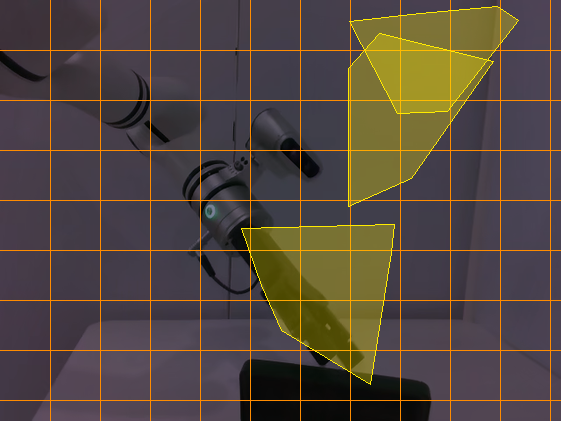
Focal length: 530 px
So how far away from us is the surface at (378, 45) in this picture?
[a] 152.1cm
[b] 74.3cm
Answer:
b
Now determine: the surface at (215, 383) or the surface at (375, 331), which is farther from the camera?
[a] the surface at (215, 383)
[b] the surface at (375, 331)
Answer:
b
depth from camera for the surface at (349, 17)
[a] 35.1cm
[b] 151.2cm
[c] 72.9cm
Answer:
c
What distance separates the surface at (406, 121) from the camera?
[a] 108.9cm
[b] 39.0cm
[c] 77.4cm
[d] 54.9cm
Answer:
c
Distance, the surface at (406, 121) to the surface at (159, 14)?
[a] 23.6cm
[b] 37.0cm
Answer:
b
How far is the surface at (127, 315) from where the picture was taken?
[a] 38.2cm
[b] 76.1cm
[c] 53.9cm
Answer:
b
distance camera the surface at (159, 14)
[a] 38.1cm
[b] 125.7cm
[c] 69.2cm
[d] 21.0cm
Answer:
c
